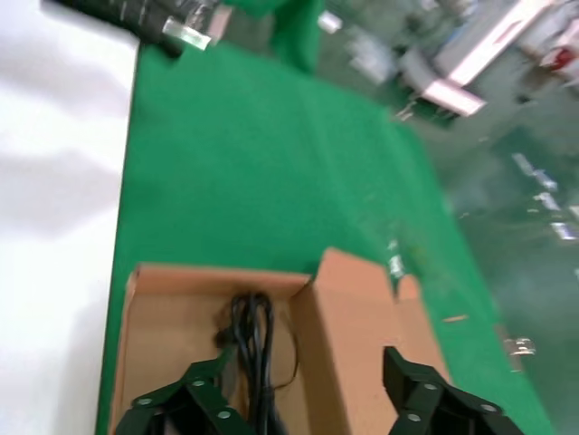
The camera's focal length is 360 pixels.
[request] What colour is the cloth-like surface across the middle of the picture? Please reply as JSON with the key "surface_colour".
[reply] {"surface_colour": "green"}
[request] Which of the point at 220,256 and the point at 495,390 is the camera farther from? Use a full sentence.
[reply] For the point at 220,256 versus the point at 495,390, the deeper object is the point at 495,390.
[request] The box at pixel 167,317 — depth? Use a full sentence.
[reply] The box at pixel 167,317 appears at a camera distance of 33.4 cm.
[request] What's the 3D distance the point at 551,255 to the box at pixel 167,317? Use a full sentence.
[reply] The box at pixel 167,317 lies at a distance from the point at 551,255 of about 293.0 cm.
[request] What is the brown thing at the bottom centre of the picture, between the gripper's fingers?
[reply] An open cardboard box
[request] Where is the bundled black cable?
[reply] The black cable is in the open cardboard box.
